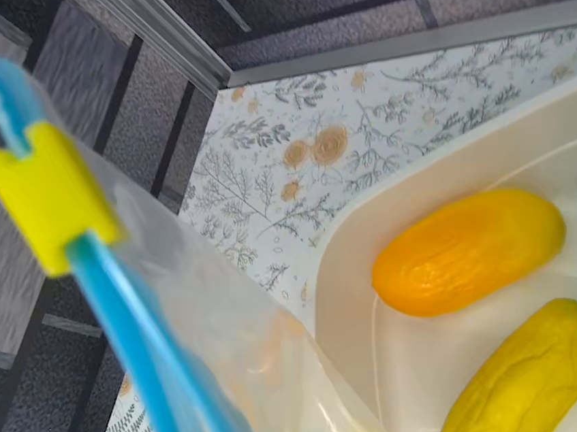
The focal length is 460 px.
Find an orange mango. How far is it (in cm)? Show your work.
Location: (486, 240)
Edges: (443, 207), (489, 293)
Size in the image = sqrt((489 - 443)^2 + (293 - 207)^2) = 98 px
True size ≈ 5.8 cm
Distance from the camera = focal length * true size / size in the image = 460 * 5.8 / 98 = 27.2 cm
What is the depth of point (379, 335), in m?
0.354
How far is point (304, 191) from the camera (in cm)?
44.8
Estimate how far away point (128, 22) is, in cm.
53.2
